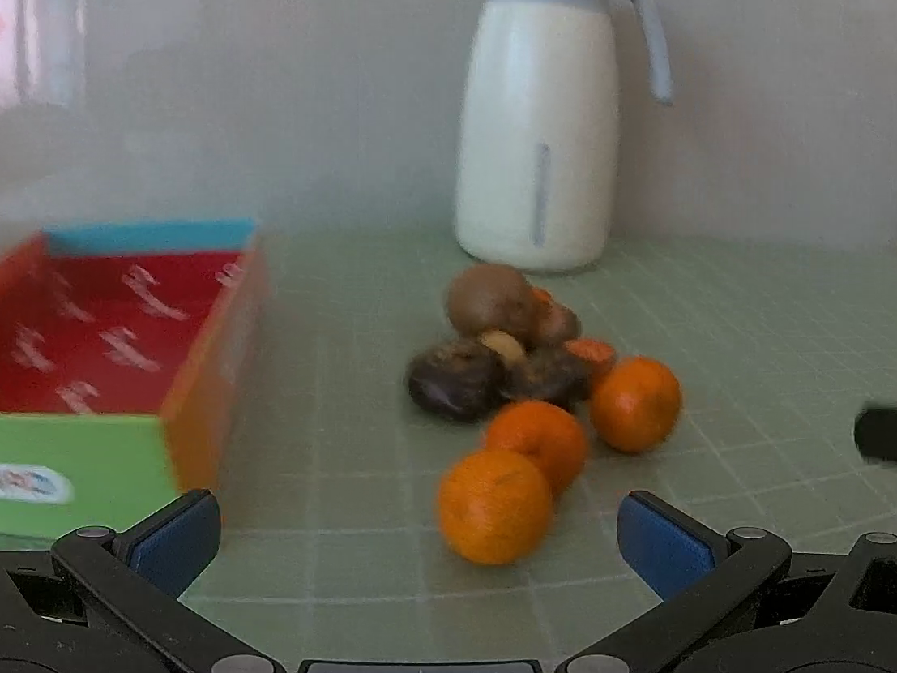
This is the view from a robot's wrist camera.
the colourful box depth (inches)	11.1
grip width for the kiwi near (486, 296) (inches)	2.0
